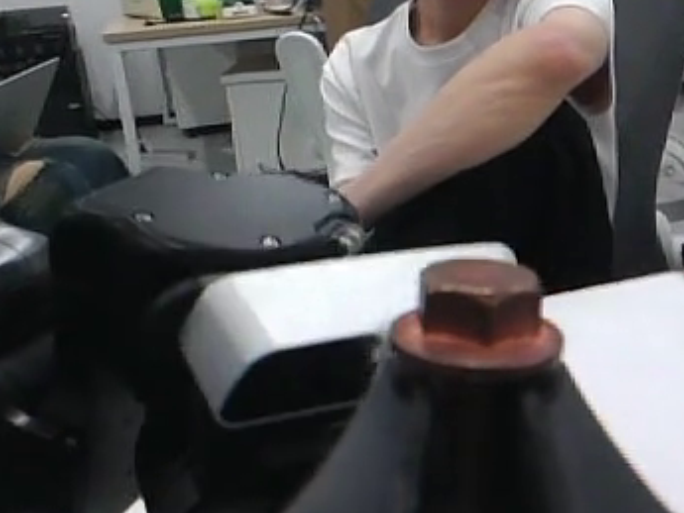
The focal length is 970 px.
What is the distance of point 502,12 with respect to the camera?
3.407ft

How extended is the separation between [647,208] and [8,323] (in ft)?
3.396

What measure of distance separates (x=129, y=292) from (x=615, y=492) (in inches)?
7.12

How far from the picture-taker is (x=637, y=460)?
51.8cm

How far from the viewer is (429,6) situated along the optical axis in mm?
1080

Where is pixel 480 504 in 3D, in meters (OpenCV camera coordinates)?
(0.015, 0.027, 0.107)

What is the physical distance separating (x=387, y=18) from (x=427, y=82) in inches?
7.20

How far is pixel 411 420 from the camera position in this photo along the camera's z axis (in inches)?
3.97

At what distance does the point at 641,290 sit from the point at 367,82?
54.0 centimetres

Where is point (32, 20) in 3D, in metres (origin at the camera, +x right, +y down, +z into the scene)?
(-1.009, -0.782, 3.310)

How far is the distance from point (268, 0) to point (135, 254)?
252.7cm

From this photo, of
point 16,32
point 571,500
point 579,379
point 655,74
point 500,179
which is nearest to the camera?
point 571,500

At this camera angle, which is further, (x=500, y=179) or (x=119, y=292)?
(x=500, y=179)

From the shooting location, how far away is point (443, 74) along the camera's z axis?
1.093 metres

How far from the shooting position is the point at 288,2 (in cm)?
261.3

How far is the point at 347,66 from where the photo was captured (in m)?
1.186

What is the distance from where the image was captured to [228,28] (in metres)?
2.408

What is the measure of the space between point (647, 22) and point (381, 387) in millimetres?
1142

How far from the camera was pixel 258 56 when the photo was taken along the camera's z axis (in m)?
3.103

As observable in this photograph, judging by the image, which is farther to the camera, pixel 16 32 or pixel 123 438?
pixel 16 32

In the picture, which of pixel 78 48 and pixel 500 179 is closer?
pixel 500 179

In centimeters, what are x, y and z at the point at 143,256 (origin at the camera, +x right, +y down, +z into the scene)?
(-4.8, 0.0, 24.5)

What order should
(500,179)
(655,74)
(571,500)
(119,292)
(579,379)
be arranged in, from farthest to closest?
(655,74)
(500,179)
(579,379)
(119,292)
(571,500)
